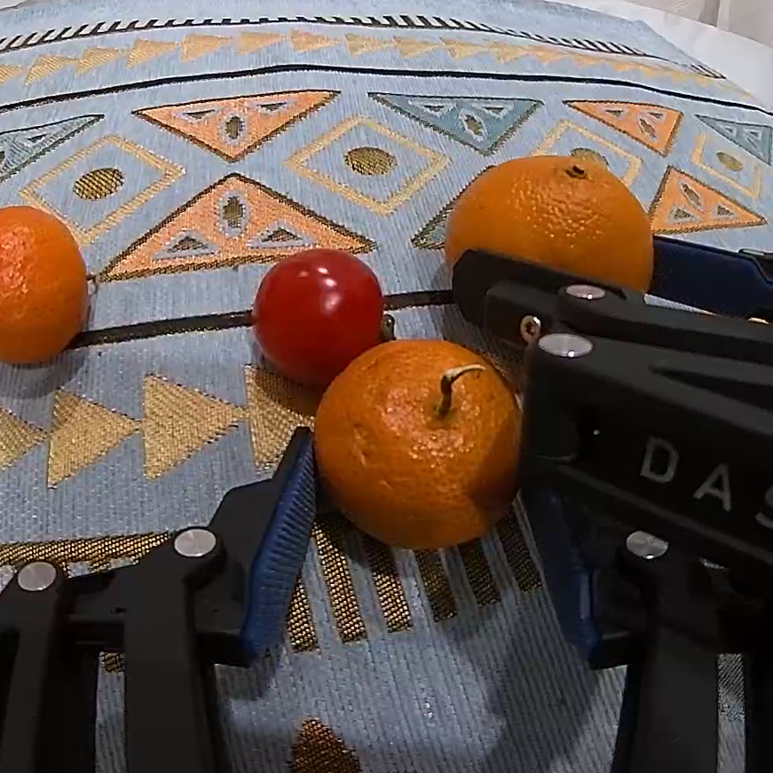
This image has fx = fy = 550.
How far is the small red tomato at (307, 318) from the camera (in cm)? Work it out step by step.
True span: about 3.1 cm
Opposite edges: (265, 354), (368, 269)
Span in pixels = sqrt((368 - 265)^2 + (354 - 269)^2) = 134 px
Depth = focal length * true span / span in pixels = 550 * 3.1 / 134 = 12.7 cm
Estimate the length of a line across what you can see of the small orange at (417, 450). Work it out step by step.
True span: about 4.2 cm
Opposite edges: (417, 341), (417, 548)
Span in pixels = 548 - 341 = 207 px
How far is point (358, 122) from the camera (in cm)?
21.1
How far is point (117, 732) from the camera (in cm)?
7.4
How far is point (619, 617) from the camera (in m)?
0.06
